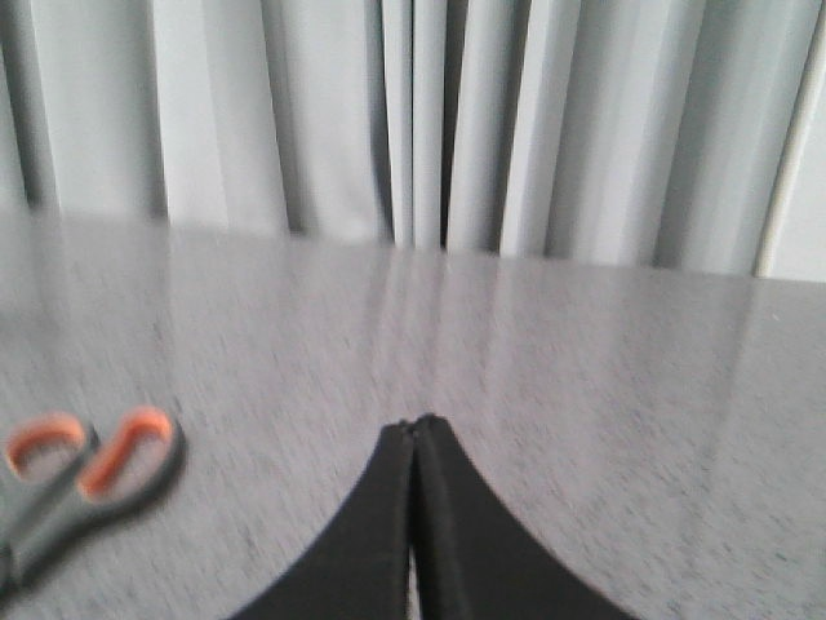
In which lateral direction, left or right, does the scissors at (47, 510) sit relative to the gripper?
Left, judging by the image.
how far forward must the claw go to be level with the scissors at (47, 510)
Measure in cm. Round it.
Looks like 11 centimetres.
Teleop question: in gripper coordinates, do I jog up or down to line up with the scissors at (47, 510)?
It's down in the gripper's frame.
